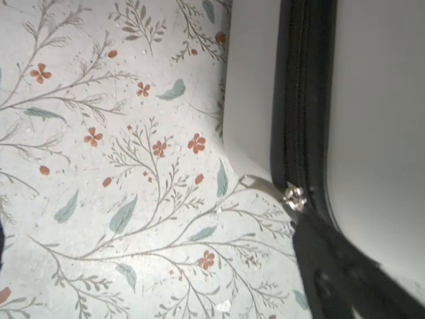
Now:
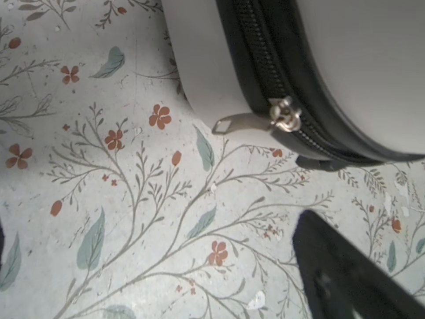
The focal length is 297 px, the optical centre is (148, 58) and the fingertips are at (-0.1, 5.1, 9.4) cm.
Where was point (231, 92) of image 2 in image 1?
[261, 160]
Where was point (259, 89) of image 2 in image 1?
[283, 172]
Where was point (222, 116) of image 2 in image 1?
[249, 172]
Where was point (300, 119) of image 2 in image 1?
[304, 205]
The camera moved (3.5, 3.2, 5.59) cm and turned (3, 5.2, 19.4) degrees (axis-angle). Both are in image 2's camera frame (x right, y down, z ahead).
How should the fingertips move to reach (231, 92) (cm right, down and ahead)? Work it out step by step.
In image 1: (261, 160)
Lens distortion: small, but non-square pixels can throw off triangulation
Estimated depth ≈ 13.9 cm
Right of the camera = (x - centre x) * depth / focal length = (231 - 148) * 13.9 / 297 = 3.9 cm
Down from the camera = (y - centre y) * depth / focal length = (92 - 58) * 13.9 / 297 = 1.6 cm
From the fingertips = (right, down, depth) - fingertips = (3.9, 1.6, 13.9) - (-0.1, 5.1, 9.4) = (4.0, -3.5, 4.5) cm
Between the fingers? no
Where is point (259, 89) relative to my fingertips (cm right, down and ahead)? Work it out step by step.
In image 1: (283, 172)
Lens distortion: small, but non-square pixels can throw off triangulation
Estimated depth ≈ 12.3 cm
Right of the camera = (x - centre x) * depth / focal length = (259 - 148) * 12.3 / 297 = 4.6 cm
Down from the camera = (y - centre y) * depth / focal length = (89 - 58) * 12.3 / 297 = 1.3 cm
From the fingertips = (right, down, depth) - fingertips = (4.6, 1.3, 12.3) - (-0.1, 5.1, 9.4) = (4.7, -3.8, 2.9) cm
Between the fingers? no
